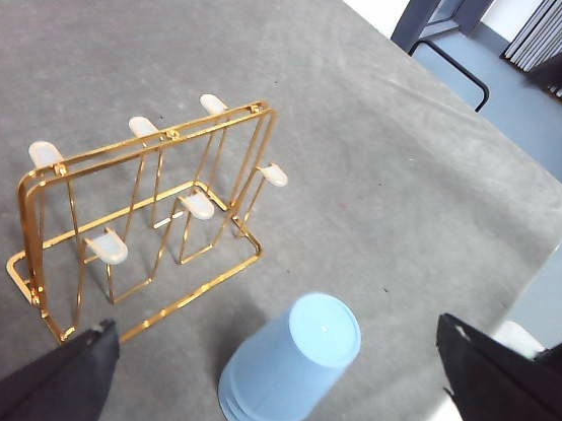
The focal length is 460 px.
Tell me the distance from the camera to the cupholder located at (141, 214). Use cm. Roughly is fine. Format: JSON
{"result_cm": 52}

What depth does the camera see the surface at (94, 61) at? Use cm. Roughly is fine. Format: JSON
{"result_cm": 66}

Work out how far the surface at (157, 420) is from the camera's viewpoint. Use cm. Roughly is fine. Format: JSON
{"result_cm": 40}

I need to know: is the surface at (215, 332) over 100 centimetres from the camera? Format: JSON
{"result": false}

need distance the cupholder located at (141, 214) to the surface at (192, 111)
Use cm. Roughly is fine. Format: JSON
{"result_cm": 21}

Of the surface at (479, 156) and the surface at (192, 111), which has the smaller depth? Format: JSON
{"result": "surface at (192, 111)"}

Is the surface at (397, 278) or is the surface at (376, 42) the farther one from the camera? Format: JSON
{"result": "surface at (376, 42)"}

